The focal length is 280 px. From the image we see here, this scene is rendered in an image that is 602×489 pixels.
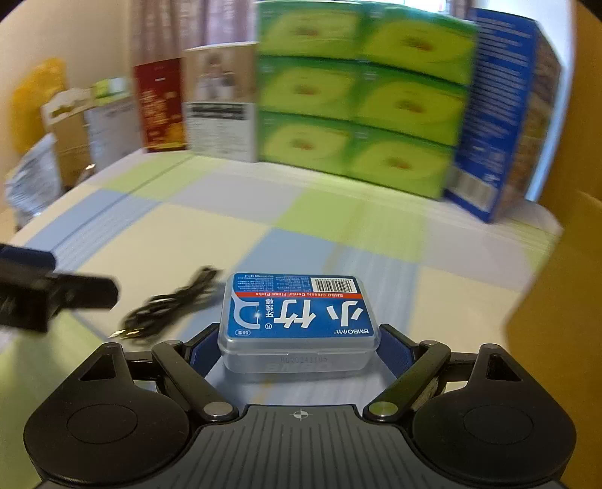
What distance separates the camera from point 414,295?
209 mm

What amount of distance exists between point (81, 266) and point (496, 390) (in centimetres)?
30.6

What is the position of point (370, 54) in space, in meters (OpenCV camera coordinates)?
(0.080, -0.234, 0.250)

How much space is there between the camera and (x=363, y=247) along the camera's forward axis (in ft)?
0.830

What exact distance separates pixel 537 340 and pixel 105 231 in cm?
39.4

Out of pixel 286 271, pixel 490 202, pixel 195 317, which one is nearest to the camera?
pixel 195 317

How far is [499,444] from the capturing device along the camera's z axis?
0.123ft

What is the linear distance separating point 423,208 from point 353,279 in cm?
22.0

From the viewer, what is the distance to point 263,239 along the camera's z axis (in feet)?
0.834

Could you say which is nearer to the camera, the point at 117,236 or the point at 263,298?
the point at 263,298

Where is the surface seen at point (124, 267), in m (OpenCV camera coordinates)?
(-0.156, 0.006, 0.216)

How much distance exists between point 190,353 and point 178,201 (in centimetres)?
25.2

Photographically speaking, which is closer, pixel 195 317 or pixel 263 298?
pixel 263 298

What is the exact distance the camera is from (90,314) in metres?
0.174

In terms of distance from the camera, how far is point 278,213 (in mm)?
289

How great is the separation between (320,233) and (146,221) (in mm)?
186

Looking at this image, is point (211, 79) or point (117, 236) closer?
point (117, 236)

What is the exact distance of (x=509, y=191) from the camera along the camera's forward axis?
11.57 inches

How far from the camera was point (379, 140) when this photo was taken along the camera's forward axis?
31.7 cm

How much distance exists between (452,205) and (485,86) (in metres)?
0.167

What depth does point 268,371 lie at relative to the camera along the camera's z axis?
127 mm

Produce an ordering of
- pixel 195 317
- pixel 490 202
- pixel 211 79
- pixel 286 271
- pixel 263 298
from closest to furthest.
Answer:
pixel 263 298 → pixel 195 317 → pixel 286 271 → pixel 490 202 → pixel 211 79

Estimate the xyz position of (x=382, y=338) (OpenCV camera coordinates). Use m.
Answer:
(0.038, 0.036, 0.125)
